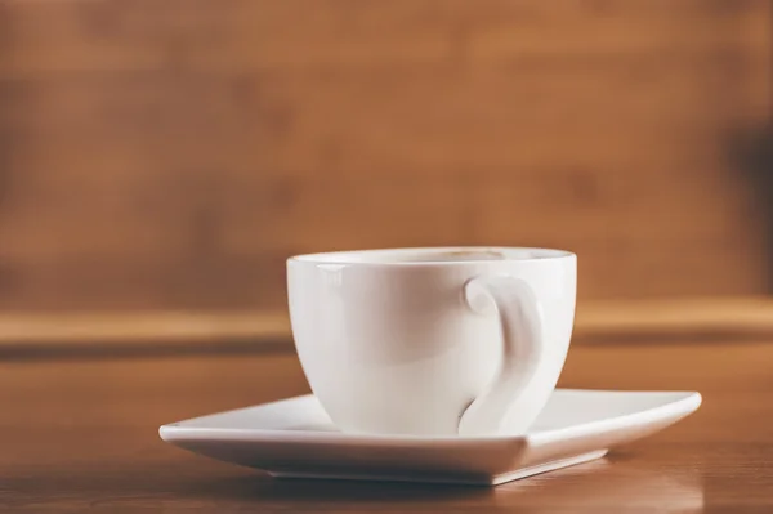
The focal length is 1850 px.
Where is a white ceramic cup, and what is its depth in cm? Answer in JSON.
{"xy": [432, 335], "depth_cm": 57.3}
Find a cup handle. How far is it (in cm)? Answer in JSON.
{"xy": [514, 349], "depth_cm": 56.0}
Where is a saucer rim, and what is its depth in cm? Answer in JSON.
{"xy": [534, 438], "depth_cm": 53.0}
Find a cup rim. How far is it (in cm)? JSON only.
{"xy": [396, 251], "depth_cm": 66.2}
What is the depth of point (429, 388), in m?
0.578
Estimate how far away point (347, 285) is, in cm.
58.1
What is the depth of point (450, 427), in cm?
58.4
